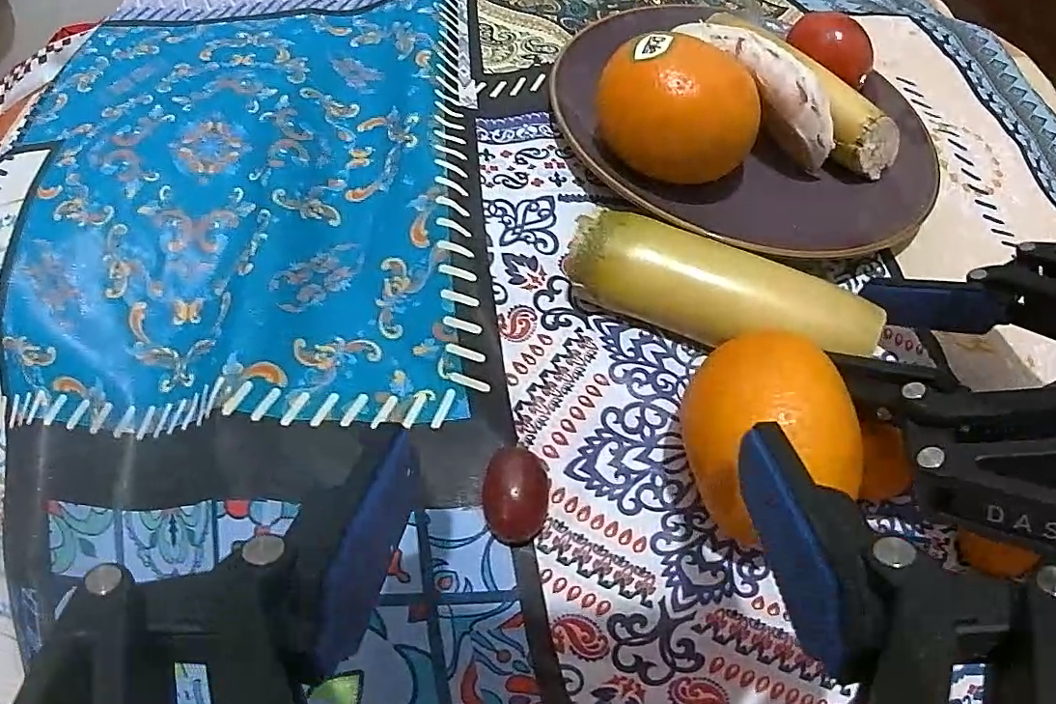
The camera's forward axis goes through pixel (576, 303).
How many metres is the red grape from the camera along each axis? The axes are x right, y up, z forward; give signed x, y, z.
(-0.019, -0.061, 0.159)
